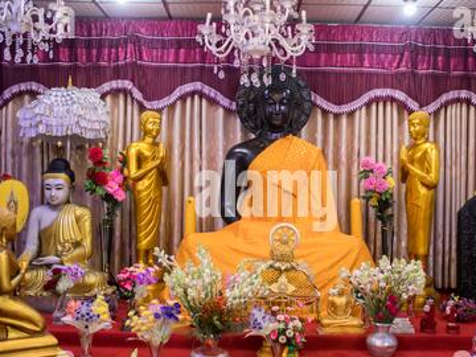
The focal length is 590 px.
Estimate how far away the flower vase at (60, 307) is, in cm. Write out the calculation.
Edge pixels: (67, 293), (56, 322)
Real size ≈ 24.7 cm
Apparent size = √((67 - 56)² + (322 - 293)²) = 31 px
Depth = focal length · real size / apparent size = 590 · 24.7 / 31 = 470.1 cm
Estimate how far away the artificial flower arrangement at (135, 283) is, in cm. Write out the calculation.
Edge pixels: (115, 280), (159, 280)
Real size ≈ 30.4 cm
Apparent size = 159 - 115 = 44 px
Depth = focal length · real size / apparent size = 590 · 30.4 / 44 = 407.6 cm
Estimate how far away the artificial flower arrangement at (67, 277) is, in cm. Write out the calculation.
Edge pixels: (48, 273), (85, 273)
Real size ≈ 28.3 cm
Apparent size = 85 - 48 = 37 px
Depth = focal length · real size / apparent size = 590 · 28.3 / 37 = 451.3 cm
